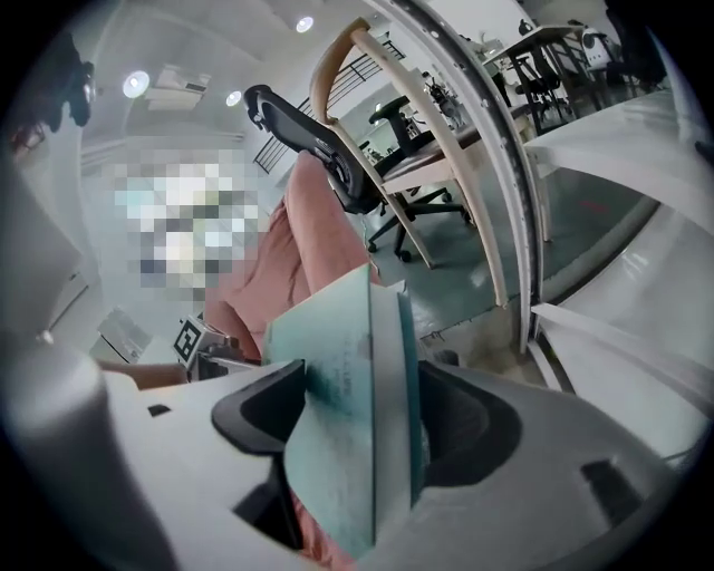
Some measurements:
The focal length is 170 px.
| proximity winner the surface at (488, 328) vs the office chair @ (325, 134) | The surface at (488, 328). |
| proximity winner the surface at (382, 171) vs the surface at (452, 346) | The surface at (452, 346). |
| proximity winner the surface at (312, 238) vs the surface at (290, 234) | The surface at (312, 238). |
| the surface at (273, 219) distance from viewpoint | 34 centimeters. |
